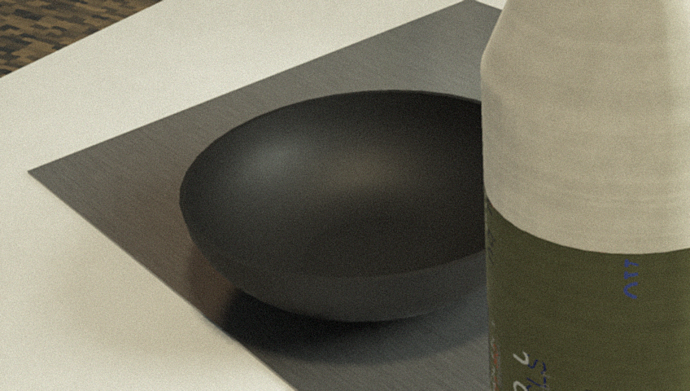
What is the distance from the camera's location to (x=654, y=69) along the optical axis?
280mm

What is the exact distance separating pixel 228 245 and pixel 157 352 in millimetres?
63

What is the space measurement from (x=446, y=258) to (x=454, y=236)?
0.019 m

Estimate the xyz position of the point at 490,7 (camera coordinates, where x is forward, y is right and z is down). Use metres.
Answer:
(0.841, 0.102, -0.132)

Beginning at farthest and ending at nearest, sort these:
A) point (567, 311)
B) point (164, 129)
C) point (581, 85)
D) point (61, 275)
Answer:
point (164, 129), point (61, 275), point (567, 311), point (581, 85)

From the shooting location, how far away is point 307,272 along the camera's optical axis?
568 millimetres

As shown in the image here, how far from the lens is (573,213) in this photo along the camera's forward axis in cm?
30.0

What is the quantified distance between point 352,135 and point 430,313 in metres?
0.129

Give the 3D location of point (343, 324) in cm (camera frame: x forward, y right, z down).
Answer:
(53.6, -0.1, 5.8)

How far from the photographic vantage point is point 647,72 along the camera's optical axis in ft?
0.921

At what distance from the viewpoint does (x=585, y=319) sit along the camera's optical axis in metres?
0.315

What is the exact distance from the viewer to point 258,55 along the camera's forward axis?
0.808 metres

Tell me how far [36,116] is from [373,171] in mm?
251

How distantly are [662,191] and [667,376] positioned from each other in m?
0.059

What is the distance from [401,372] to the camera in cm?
50.4

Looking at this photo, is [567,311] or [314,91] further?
[314,91]

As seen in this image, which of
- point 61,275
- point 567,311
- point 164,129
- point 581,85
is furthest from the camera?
point 164,129

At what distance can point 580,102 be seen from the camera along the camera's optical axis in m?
0.286

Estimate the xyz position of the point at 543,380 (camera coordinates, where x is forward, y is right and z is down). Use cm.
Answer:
(33.3, 5.5, 5.2)

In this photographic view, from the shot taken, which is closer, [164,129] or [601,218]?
[601,218]

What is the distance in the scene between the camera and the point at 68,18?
2643mm

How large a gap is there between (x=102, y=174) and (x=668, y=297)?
432 millimetres

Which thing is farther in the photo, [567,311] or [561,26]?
[567,311]
